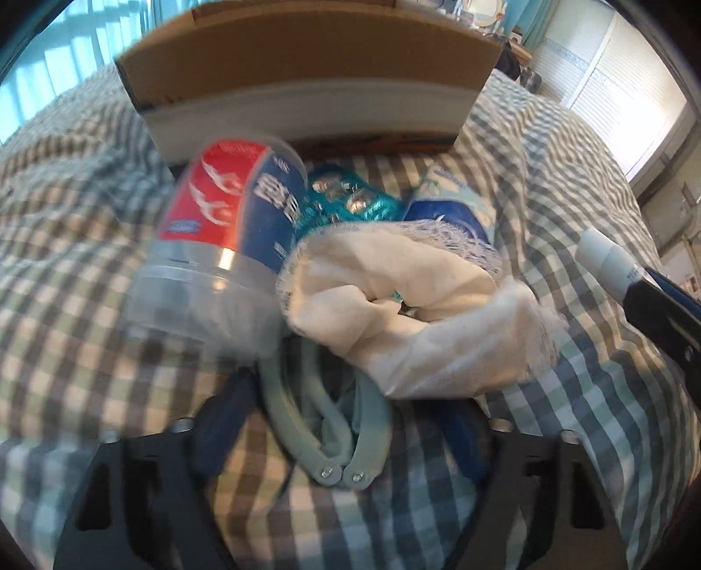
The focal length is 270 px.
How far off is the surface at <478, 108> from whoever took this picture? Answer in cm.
Close to 21.8 cm.
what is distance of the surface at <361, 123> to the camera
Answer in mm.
Approximately 141 mm.
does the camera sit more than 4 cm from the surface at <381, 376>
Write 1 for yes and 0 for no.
1
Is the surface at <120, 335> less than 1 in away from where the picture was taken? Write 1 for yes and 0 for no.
0
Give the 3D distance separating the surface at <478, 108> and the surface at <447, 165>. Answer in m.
0.145 m or so.
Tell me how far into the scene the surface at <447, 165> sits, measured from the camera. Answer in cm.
It's 17.5 cm away.
